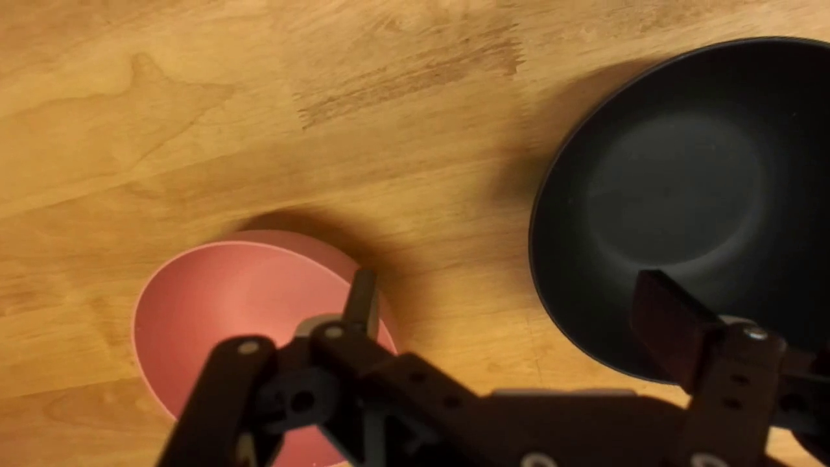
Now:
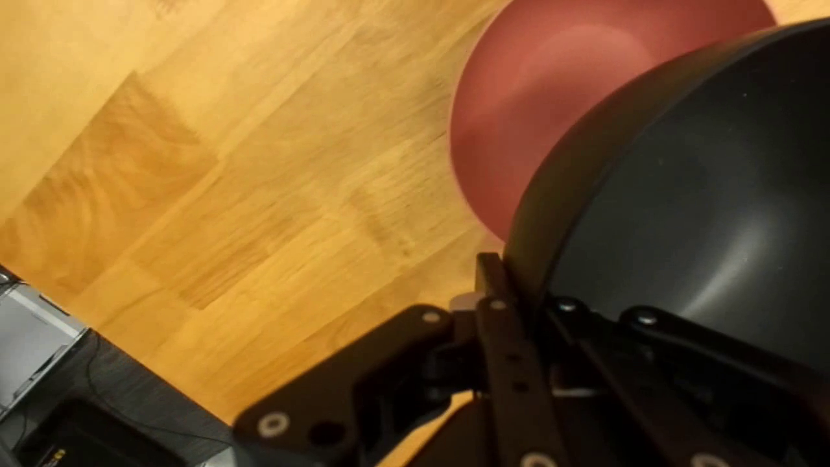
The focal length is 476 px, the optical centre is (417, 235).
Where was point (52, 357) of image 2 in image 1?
out of view
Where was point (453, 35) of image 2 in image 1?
[207, 220]
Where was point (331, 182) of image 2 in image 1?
[79, 282]
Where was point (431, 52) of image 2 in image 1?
[187, 224]
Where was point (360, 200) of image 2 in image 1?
[101, 306]
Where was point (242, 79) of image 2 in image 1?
[18, 172]
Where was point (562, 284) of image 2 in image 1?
moved
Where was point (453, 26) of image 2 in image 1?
[208, 214]
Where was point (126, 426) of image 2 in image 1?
out of view
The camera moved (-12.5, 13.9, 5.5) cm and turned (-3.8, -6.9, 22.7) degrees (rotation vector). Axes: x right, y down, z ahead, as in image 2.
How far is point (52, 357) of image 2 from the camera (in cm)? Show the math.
In image 1: out of view, so can't triangulate
Estimated depth: about 138.6 cm
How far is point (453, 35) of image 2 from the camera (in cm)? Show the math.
In image 1: (207, 220)
Lens distortion: small
Without the rotation = (207, 220) rotated by (3.8, 6.9, -22.7) degrees = (275, 258)
Parallax in y = 258 - 35 = 223 px
Pixels from centre = 258 - 235 = 23 px
Depth = (focal length * move down - pixels from centre * move ahead) / parallax = (476 * 13.9 - 23 * 5.5) / 223 = (6616.4 - 126.5) / 223 = 6489.9 / 223 = 29.1 cm
